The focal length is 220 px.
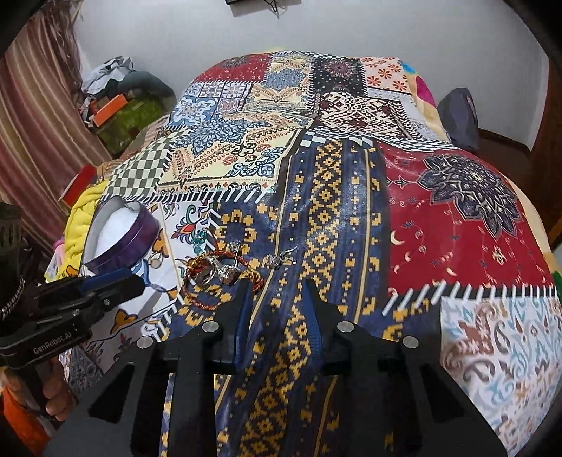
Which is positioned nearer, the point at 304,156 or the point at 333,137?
the point at 304,156

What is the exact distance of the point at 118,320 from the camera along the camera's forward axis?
0.153 m

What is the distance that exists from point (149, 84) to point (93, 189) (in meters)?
1.260

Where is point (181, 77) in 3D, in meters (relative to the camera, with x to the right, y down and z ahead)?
(-0.688, -1.150, 1.195)

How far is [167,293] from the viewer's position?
166 millimetres

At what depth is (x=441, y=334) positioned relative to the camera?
7.1cm

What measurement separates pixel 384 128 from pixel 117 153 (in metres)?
1.868

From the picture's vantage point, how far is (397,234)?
0.136m

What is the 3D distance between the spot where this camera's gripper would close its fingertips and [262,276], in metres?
0.039

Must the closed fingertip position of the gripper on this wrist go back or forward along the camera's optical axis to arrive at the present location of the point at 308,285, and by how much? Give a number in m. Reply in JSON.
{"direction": "back", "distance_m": 0.020}

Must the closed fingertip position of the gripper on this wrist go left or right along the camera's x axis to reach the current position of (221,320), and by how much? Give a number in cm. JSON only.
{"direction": "left", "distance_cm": 2.3}

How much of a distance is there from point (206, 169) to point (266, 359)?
0.617 ft

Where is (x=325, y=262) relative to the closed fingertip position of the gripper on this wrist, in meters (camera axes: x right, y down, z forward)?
(0.037, -0.014, 0.027)

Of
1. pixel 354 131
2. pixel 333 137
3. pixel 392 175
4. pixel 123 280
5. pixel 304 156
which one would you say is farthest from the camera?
pixel 354 131

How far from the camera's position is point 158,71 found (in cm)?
114.0

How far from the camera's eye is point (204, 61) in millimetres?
1086

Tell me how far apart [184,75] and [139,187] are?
1497 mm

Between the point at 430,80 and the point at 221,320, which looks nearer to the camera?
the point at 221,320

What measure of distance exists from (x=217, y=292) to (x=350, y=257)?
10.3 centimetres

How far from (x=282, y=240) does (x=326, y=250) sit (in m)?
0.036

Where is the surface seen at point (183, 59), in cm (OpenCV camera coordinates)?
(-64.3, -122.0, 106.6)

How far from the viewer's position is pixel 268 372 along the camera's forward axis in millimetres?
119

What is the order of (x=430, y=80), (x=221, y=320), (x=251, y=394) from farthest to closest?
(x=430, y=80) → (x=251, y=394) → (x=221, y=320)

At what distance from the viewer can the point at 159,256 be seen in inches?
7.61

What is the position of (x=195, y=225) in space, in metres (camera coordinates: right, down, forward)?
(-0.078, -0.007, 0.207)

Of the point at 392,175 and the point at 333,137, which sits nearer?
the point at 392,175

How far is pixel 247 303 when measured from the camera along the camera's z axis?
95 millimetres
